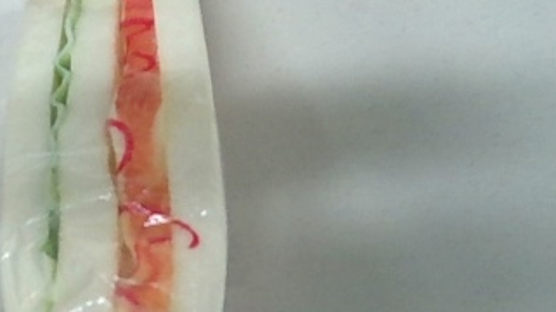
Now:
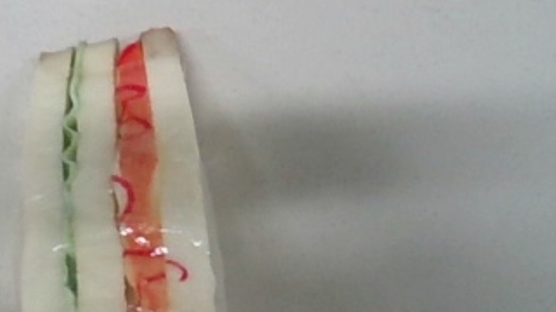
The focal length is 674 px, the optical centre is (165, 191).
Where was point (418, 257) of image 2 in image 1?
[478, 183]
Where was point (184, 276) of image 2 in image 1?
moved
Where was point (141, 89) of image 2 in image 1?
moved
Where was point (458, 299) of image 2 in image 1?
[521, 227]
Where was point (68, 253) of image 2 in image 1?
moved
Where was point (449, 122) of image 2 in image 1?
[511, 36]
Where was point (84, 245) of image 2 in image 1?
moved
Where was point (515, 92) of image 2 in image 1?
out of view
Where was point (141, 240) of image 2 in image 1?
moved
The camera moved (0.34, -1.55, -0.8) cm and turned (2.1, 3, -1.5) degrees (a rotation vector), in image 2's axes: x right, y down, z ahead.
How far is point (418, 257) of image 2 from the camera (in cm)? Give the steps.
Same point in image 1: (478, 183)
Lens distortion: small
With the camera's turn undone = (478, 183) rotated by (-2.1, -3, 1.5) degrees = (436, 215)
Disparity in y = 215 - 257 = -42 px
Pixels from centre = 215 - 191 = 24 px
Depth = (focal length * move down - pixels from centre * move ahead) / disparity = (674 * (-1.55) - 24 * (-0.8)) / (-42) = (-1044.7 - (-19.2)) / (-42) = -1025.5 / (-42) = 24.4 cm
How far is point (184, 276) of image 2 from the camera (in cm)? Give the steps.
Same point in image 1: it moved, so can't triangulate
Depth ~ 15.8 cm
